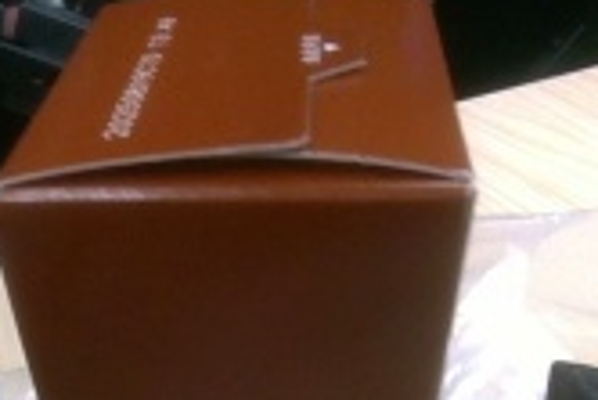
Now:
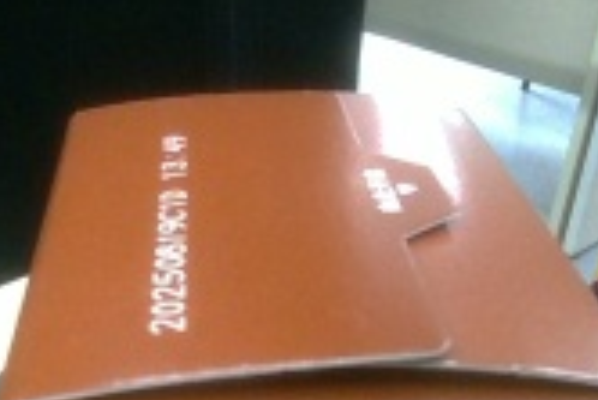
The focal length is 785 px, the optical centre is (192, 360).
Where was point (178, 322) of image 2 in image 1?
moved
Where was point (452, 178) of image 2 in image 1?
moved
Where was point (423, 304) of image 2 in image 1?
moved
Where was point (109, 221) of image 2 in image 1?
moved
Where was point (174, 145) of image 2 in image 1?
moved
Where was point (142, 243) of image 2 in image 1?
moved
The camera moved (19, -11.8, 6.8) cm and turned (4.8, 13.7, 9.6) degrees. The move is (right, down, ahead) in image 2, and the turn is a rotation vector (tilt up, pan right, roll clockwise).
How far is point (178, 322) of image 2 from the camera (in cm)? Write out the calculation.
Match in image 1: it moved, so can't triangulate
Depth by eye ≈ 6.6 cm
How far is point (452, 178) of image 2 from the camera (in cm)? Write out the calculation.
Match in image 1: it moved, so can't triangulate
Depth by eye ≈ 8.8 cm
